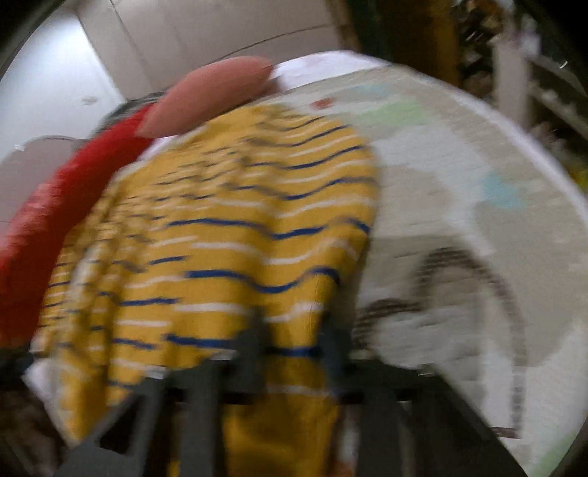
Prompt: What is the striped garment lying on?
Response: A pale patterned bed cover

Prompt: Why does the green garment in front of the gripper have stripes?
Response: The striped garment is yellow, not green.

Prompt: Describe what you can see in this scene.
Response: A yellow garment with dark blue and white stripes is spread over a pale, patterned cover on what looks like a bed. Something red and a pinkish cushion-like object are behind it on the left. Dark, blurry gripper parts show at the bottom of the picture.

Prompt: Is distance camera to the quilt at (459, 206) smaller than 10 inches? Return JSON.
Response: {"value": true}

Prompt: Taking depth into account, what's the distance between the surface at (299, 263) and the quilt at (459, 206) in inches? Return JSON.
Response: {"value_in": 5.1}

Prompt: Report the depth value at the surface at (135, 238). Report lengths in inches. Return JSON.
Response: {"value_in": 9.4}

